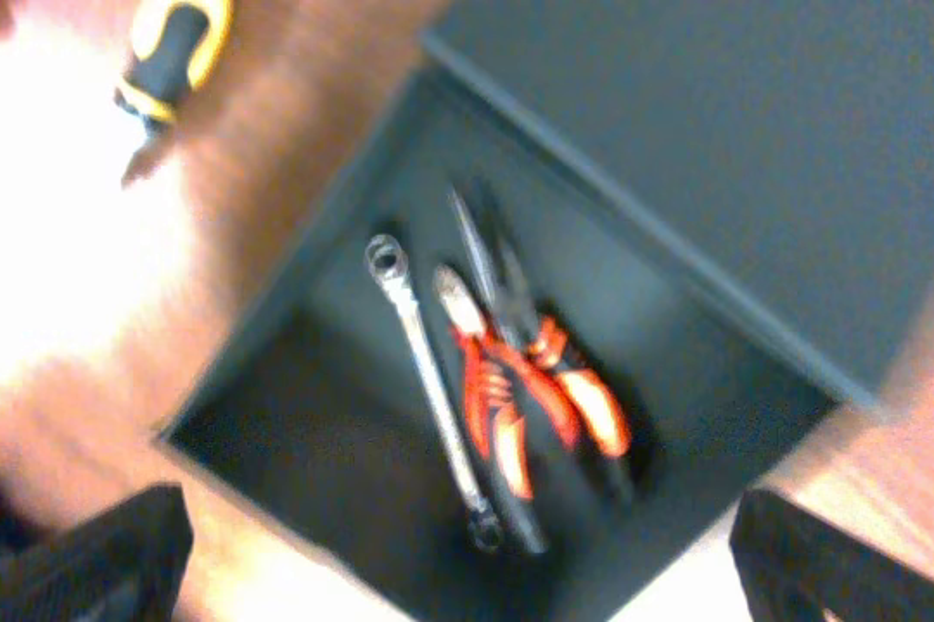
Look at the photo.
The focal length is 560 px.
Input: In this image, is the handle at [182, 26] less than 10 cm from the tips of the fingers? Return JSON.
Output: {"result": false}
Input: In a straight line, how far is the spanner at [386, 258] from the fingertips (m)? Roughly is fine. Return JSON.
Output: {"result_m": 0.19}
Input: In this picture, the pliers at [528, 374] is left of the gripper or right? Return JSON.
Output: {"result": "right"}
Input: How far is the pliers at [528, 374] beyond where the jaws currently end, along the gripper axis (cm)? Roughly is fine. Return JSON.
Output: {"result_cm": 16}
